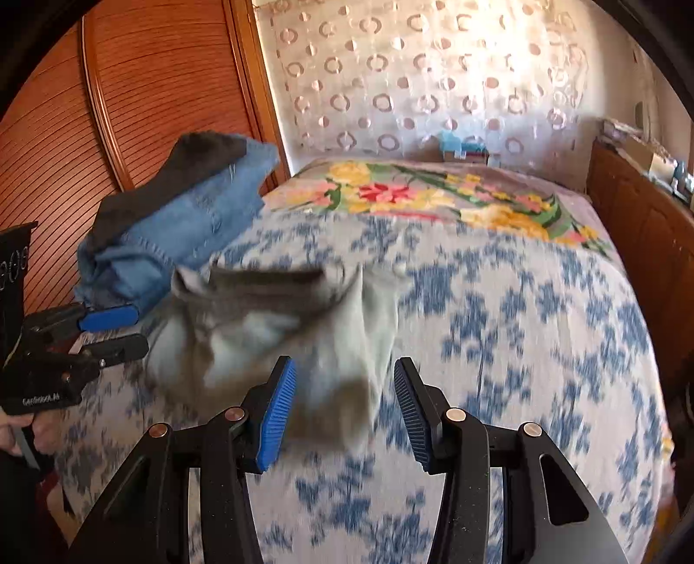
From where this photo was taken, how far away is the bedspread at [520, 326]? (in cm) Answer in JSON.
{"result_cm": 18.3}
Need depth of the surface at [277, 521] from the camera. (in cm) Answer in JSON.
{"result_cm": 11.2}
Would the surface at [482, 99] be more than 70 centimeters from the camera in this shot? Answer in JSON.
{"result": true}
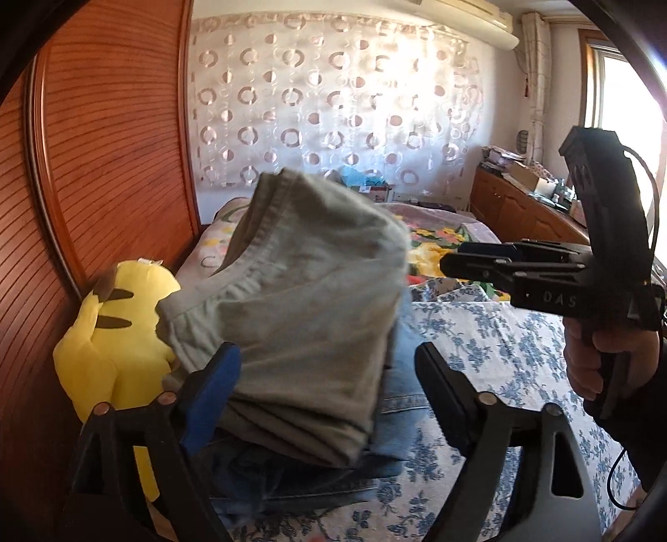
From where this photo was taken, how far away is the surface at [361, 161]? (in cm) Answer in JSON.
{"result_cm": 176.9}
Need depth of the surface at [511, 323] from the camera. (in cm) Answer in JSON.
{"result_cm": 30.9}
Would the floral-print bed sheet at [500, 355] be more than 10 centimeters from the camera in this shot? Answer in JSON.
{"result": true}
